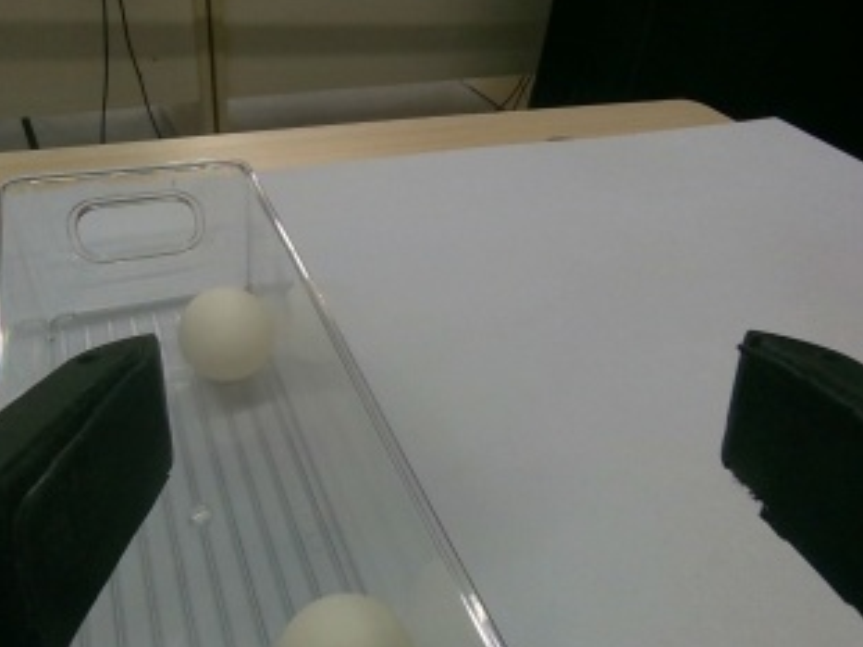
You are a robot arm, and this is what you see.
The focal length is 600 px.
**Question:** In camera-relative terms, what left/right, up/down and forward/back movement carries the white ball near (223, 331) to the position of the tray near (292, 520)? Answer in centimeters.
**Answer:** right: 3.0 cm / down: 6.9 cm / back: 1.8 cm

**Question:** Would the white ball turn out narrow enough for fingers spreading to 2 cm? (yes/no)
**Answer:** no

